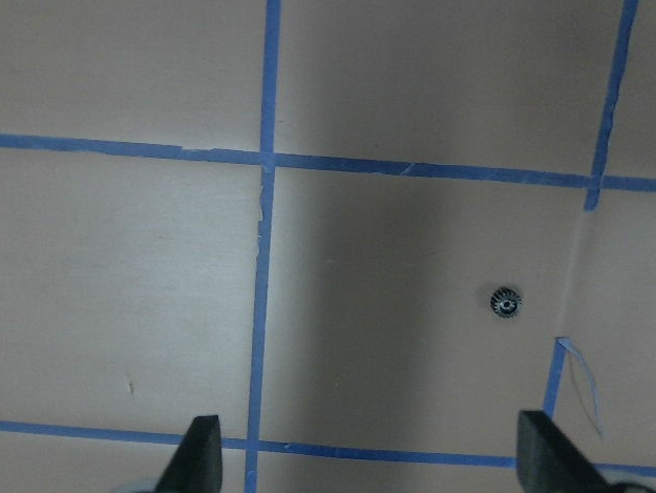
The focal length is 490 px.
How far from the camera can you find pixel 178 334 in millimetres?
392

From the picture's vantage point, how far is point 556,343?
0.388 metres

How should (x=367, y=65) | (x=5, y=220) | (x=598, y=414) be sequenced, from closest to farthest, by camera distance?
1. (x=367, y=65)
2. (x=5, y=220)
3. (x=598, y=414)

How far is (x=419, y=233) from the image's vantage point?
37.1 cm

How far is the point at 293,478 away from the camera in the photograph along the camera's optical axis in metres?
0.420

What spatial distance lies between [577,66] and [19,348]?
480 mm

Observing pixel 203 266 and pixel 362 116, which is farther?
pixel 203 266

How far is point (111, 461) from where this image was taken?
41.9 cm

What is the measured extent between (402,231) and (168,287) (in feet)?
0.616

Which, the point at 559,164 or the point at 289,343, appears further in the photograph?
the point at 289,343

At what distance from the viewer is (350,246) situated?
374 mm

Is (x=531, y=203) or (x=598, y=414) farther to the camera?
(x=598, y=414)

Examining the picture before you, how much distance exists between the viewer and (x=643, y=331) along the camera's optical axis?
38.5cm

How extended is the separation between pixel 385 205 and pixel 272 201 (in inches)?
3.36

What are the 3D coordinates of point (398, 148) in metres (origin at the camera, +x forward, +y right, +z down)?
(0.357, 0.051, -0.072)

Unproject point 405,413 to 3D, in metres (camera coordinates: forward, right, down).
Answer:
(0.404, 0.065, 0.139)

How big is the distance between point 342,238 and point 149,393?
0.680ft

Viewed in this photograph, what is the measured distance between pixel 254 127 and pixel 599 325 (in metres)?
0.309

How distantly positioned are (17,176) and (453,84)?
1.082ft

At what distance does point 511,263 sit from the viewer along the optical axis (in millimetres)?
374

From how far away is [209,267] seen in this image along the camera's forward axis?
14.94 inches

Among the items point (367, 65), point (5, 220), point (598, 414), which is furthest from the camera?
point (598, 414)

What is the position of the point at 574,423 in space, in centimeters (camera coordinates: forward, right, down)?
(40.3, 20.5, 14.7)
